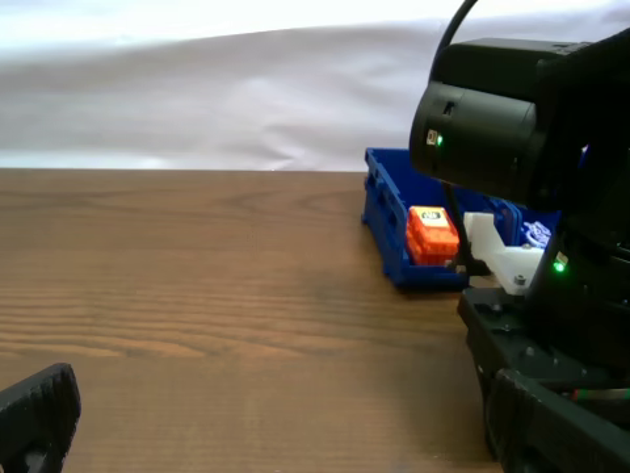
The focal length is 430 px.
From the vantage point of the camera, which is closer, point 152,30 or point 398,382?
point 398,382

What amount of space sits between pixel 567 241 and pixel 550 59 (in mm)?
77

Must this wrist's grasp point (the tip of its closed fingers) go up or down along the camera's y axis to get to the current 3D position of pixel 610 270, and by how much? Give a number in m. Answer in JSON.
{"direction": "up", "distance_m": 0.023}

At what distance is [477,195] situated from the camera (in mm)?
427

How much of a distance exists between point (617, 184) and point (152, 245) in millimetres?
389

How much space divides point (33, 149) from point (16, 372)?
0.40 m

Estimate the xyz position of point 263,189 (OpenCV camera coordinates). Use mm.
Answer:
(-69, -62, 560)

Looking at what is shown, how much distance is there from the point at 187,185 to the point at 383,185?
0.28m

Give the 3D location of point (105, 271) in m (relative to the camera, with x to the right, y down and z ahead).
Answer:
(-0.201, 0.033, 0.391)

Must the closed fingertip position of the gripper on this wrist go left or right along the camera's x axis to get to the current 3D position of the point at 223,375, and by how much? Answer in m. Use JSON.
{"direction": "left", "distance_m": 0.057}

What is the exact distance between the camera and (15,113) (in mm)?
532

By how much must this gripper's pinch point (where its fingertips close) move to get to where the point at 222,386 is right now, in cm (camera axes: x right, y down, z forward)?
(-5.6, 7.0, 19.8)

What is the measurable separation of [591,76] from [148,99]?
509 millimetres

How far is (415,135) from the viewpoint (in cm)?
20.5

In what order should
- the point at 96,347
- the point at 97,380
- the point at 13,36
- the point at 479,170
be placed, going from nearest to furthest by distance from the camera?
1. the point at 479,170
2. the point at 97,380
3. the point at 96,347
4. the point at 13,36

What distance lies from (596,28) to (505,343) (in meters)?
0.52

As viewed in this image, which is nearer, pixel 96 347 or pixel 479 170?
pixel 479 170

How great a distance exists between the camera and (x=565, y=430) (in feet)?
0.24

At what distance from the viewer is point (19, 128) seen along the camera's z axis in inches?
21.38

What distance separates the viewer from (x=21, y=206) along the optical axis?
47.9 cm

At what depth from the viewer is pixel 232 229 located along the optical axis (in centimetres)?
47.3

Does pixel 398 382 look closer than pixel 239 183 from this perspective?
Yes

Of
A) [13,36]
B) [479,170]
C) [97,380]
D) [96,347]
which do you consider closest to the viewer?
[479,170]

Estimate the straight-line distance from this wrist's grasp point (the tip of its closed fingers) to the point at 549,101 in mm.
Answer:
155

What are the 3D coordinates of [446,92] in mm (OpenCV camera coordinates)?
(59, -65, 197)

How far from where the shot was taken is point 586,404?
199mm

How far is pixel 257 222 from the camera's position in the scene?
489 mm
